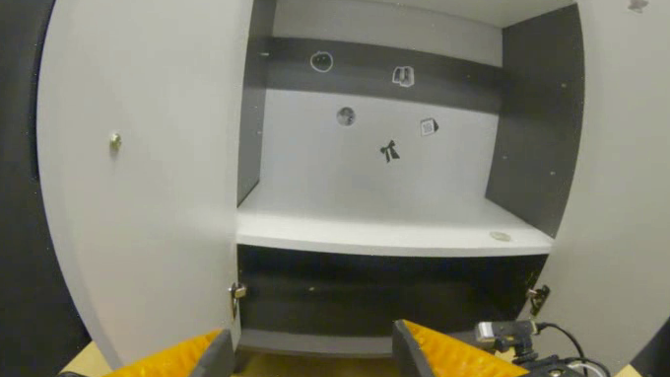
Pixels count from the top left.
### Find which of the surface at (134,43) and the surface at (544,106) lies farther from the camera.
Farther: the surface at (544,106)

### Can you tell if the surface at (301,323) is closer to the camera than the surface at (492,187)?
Yes.

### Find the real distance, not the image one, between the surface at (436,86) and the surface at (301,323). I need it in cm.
~53.6 centimeters

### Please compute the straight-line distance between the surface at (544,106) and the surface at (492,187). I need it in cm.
Around 22.5 centimeters.

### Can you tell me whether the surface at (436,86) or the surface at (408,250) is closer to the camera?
The surface at (408,250), it seems.

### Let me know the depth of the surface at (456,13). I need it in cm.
Estimated at 50.3 centimeters.

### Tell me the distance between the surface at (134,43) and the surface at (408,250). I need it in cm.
I get 35.8 centimeters.

